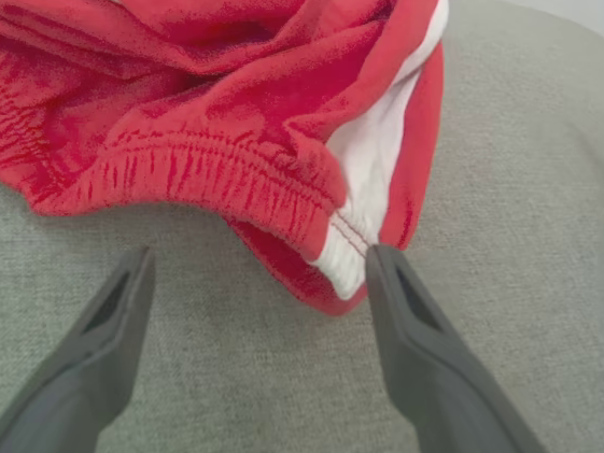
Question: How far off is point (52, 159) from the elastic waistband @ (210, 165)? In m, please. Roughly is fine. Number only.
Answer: 0.06

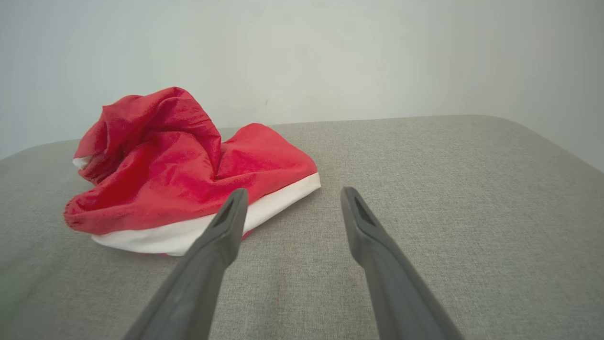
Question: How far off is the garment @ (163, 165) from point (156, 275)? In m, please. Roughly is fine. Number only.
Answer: 0.10

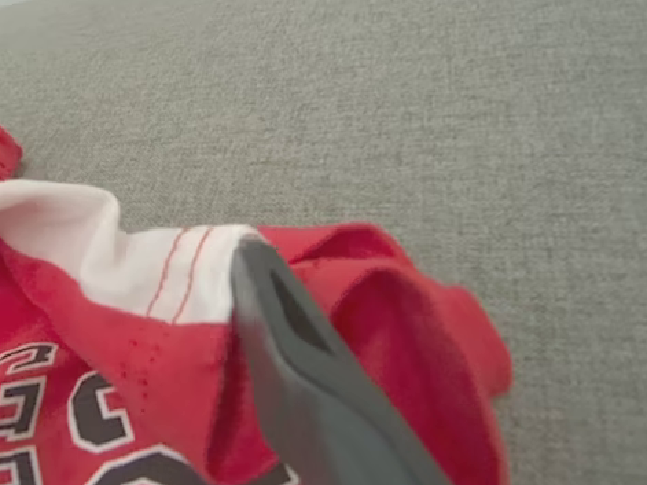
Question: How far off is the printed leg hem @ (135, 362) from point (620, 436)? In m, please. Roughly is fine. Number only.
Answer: 0.07

